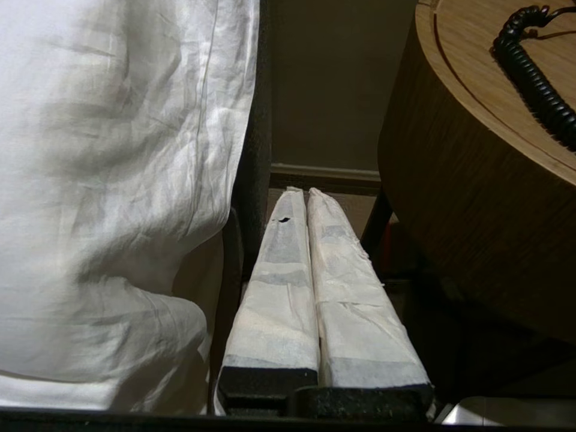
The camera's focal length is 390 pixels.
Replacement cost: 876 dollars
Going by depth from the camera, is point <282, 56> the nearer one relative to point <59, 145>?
nope
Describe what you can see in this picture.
Rumpled white fabric fills the left side, and a round wooden table with a coiled black cord on top stands on the right. Between them, two gripper fingers wrapped in pale tape point toward a wall with a baseboard. The area under the table is dark.
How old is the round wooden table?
The photo can't show how old the table is.
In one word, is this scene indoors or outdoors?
Indoors
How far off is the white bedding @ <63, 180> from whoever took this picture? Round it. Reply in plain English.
In camera coordinates, the white bedding @ <63, 180> has a depth of 7 inches.
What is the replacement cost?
876 dollars
